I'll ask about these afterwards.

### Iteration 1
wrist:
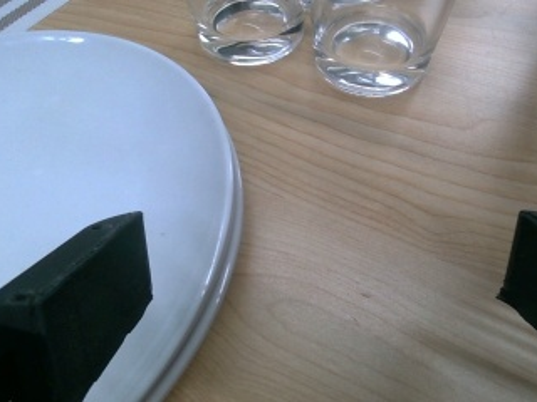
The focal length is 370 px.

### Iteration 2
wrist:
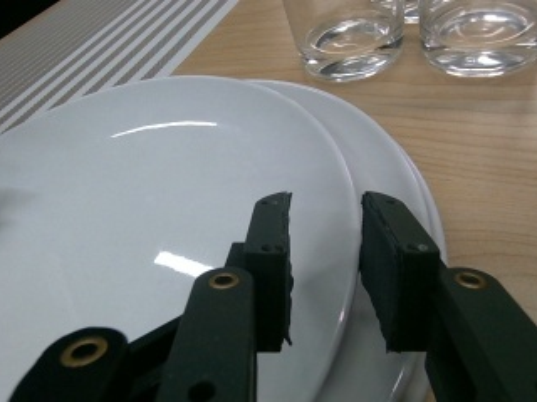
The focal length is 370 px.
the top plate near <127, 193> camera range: 18 centimetres
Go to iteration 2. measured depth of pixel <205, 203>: 17 centimetres
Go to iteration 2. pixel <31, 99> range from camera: 32 centimetres
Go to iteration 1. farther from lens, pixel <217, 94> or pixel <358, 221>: Pixel <217, 94>
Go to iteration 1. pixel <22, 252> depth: 15 centimetres
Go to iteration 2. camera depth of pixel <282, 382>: 8 centimetres
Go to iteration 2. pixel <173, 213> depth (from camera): 17 centimetres
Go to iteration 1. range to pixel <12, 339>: 6 centimetres
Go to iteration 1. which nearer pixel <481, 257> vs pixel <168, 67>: Pixel <481, 257>
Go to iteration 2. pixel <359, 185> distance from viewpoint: 12 centimetres
